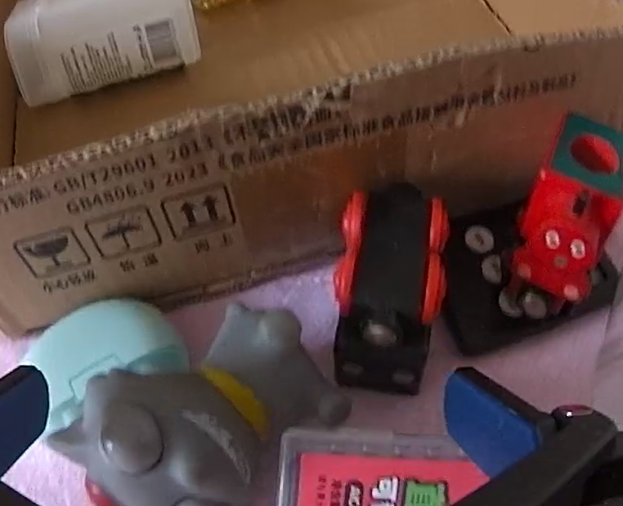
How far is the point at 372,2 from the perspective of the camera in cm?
30.0

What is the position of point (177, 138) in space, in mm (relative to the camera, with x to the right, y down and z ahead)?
(-35, -30, 156)

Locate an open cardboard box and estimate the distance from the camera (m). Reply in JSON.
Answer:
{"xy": [336, 170], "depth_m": 0.183}

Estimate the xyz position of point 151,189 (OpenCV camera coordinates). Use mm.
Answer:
(-45, -18, 167)

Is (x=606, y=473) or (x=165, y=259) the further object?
(x=165, y=259)

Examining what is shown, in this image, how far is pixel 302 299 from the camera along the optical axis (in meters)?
0.214

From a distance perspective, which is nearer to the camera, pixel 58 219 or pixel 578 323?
pixel 58 219

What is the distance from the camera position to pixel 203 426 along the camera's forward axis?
0.142m

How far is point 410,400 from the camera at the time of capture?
0.624 ft

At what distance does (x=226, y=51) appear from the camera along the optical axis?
27.7cm

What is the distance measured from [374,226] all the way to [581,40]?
88mm

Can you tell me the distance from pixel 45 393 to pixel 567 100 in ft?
0.585

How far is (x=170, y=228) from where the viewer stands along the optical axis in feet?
0.600

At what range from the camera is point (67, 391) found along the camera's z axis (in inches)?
6.82

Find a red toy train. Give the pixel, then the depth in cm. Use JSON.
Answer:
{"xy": [569, 227], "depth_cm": 16.1}

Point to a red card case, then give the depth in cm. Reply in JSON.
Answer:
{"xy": [377, 489], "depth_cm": 15.3}

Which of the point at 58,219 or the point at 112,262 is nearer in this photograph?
the point at 58,219

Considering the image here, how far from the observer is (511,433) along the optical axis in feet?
0.363

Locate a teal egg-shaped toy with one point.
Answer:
(107, 354)

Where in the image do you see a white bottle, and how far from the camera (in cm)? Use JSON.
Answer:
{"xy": [103, 35], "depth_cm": 23.5}

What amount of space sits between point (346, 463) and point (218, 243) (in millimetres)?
80

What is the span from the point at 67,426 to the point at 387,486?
0.097 meters
